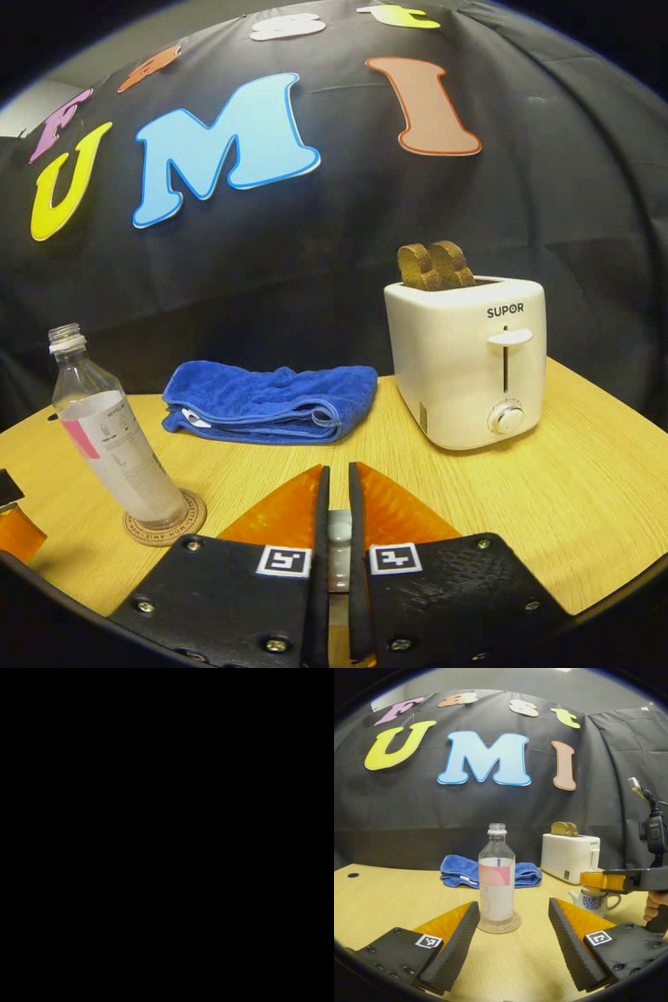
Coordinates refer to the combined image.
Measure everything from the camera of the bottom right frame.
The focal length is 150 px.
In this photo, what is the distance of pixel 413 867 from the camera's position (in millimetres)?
518

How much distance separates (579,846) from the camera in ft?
1.344

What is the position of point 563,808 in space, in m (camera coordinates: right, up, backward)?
(0.281, 0.140, -0.619)

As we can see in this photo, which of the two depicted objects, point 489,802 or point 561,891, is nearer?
point 561,891

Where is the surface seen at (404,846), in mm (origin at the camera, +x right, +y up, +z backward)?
(-384, -48, -501)

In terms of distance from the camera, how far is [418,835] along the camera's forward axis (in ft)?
1.654

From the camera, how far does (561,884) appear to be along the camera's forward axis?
439 mm

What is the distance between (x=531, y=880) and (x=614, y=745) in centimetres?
106.5

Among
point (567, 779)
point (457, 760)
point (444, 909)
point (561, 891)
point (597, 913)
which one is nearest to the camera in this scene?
point (597, 913)

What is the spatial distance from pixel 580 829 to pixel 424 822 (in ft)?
2.266

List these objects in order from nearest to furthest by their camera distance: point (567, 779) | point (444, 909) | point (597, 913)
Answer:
point (597, 913) < point (444, 909) < point (567, 779)

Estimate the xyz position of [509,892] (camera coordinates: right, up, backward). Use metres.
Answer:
(0.014, -0.111, -0.234)

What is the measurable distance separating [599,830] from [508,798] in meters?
0.508

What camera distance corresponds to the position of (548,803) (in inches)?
23.76

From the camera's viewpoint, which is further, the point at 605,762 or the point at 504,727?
the point at 605,762

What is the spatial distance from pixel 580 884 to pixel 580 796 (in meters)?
0.484

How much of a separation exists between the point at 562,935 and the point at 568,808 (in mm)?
648

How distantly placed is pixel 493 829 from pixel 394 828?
1.610 ft

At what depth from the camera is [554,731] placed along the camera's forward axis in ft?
1.950

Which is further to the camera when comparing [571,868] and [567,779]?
[567,779]

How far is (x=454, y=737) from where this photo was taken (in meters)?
0.493

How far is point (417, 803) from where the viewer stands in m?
0.493

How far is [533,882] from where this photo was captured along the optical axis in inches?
17.12
